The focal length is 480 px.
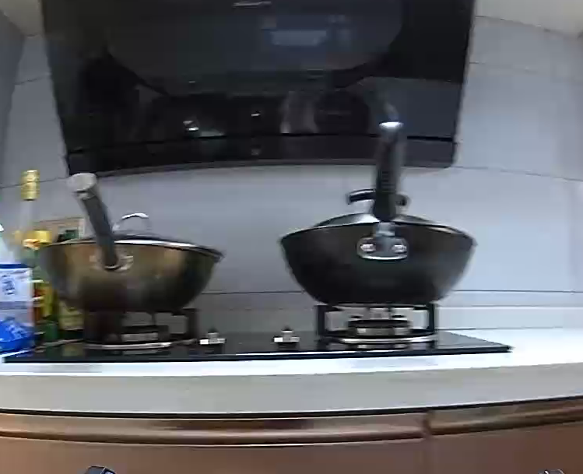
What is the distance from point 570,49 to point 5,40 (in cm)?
154.0

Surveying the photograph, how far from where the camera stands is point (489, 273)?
1.072 meters

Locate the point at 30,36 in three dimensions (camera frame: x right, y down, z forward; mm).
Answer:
(-742, -612, 1152)

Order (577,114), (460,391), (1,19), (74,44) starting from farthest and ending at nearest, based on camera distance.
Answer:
(577,114) → (1,19) → (74,44) → (460,391)

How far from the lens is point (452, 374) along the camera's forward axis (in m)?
0.477

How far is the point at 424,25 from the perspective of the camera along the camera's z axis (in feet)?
2.871

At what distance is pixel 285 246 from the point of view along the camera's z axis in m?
0.753

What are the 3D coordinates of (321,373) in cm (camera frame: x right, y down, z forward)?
(3.0, 14.0, 47.8)

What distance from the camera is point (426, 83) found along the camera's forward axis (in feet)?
3.115

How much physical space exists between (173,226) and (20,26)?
2.499ft

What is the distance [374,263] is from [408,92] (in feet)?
1.592

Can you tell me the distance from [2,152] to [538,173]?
4.510 feet

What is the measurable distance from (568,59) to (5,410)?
1.494 metres

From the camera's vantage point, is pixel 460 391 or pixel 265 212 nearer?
pixel 460 391

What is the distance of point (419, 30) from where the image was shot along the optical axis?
2.897ft

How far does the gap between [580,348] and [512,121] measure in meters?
0.713

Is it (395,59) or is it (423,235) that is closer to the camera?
(423,235)

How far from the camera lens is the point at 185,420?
47.6 cm

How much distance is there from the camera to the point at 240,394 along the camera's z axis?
1.560 ft

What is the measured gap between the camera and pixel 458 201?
43.02 inches

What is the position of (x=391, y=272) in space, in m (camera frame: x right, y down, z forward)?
(0.138, 0.047, 0.658)

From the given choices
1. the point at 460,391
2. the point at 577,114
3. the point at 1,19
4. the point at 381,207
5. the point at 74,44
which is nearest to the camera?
the point at 460,391

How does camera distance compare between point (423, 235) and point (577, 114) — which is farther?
point (577, 114)
